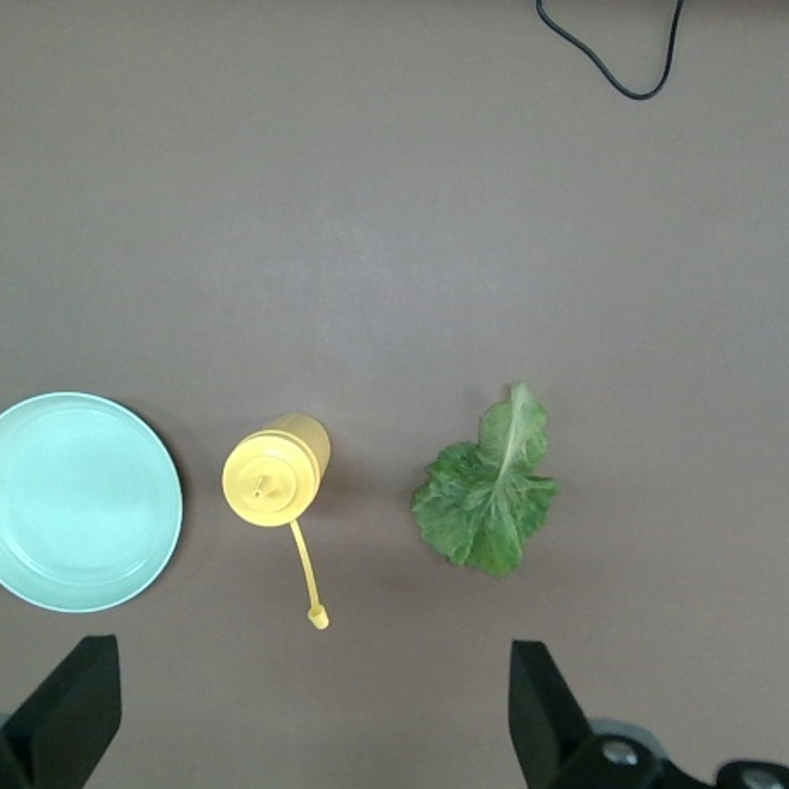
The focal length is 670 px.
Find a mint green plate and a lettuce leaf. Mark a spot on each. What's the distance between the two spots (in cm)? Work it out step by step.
Mint green plate: pixel (74, 499), depth ≈ 60.2 cm
Lettuce leaf: pixel (490, 490), depth ≈ 58.1 cm
Offset across the image ≈ 37.3 cm
Depth offset = 60.2 - 58.1 = 2.1 cm
Distance = √(offset across the image² + depth offset²) = √(37.3² + 2.1²) = 37.4 cm
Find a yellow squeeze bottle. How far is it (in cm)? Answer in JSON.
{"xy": [277, 473], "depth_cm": 42.9}
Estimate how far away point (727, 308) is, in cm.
58.6
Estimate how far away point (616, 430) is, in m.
0.596
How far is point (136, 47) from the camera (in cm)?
58.0
